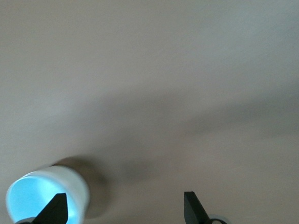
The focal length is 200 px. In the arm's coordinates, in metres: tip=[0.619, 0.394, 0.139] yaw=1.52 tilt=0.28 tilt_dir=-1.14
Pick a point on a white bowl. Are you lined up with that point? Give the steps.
White bowl: pixel (81, 190)
Where the gripper would land: (154, 141)
Gap right in the picture ≈ -0.111 m
Gap up in the picture ≈ -0.081 m
Picture right, in the arm's axes = (cos(yaw), sin(yaw)) = (cos(1.52), sin(1.52)) = (0.051, 0.999)
Picture up, in the arm's axes = (-sin(yaw), cos(yaw)) = (-0.999, 0.051)
Move = gap right × picture right + gap up × picture up = -0.111 × (0.051, 0.999) + (-0.081) × (-0.999, 0.051) = (0.075, -0.115) m
New position = tip + move = (0.619, 0.394) + (0.075, -0.115) = (0.694, 0.279) m
Length of the move = √(0.075² + (-0.115)²) = 0.137 m
Lined up (within 0.02 m)? 0.137 ≥ 0.02, so no
